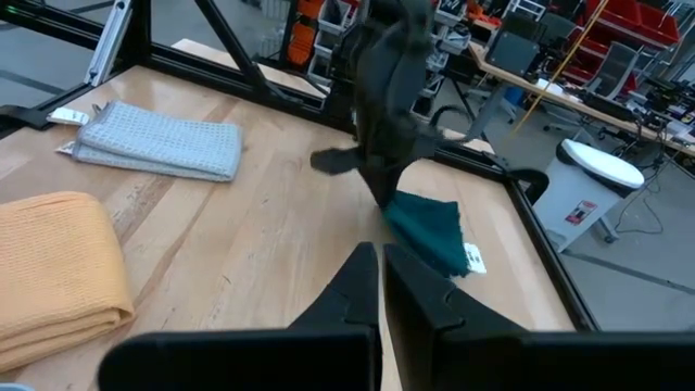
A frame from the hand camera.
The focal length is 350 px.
depth of the point at x=558, y=292
Measure in cm.
About 49.1 cm
Farther one, the point at x=652, y=203 or the point at x=353, y=290?
The point at x=652, y=203
How far is the point at x=317, y=117 from me, looking through this camera? Measure in cm.
About 65.2 cm
Under 900 cm from the camera, the point at x=633, y=20? Answer yes or no.
Yes
How far away from the viewer does the point at x=217, y=328 sit? Measure in cm.
About 30.2 cm
